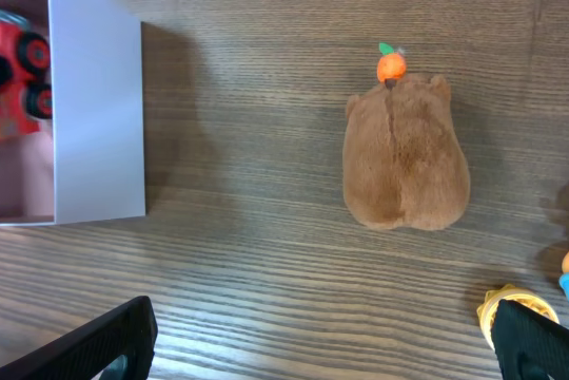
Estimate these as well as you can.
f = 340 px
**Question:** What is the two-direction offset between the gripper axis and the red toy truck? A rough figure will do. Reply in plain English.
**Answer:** Aiming the tool tip at the red toy truck without moving forward requires 27 centimeters left and 3 centimeters up.

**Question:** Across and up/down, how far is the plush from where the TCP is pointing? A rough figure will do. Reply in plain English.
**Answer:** Depth aside, aligning with the plush needs a move of 5 centimeters right and 0 centimeters up.

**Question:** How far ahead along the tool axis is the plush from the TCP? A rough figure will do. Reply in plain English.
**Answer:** To be level with the plush, the gripper must still advance 11 centimeters.

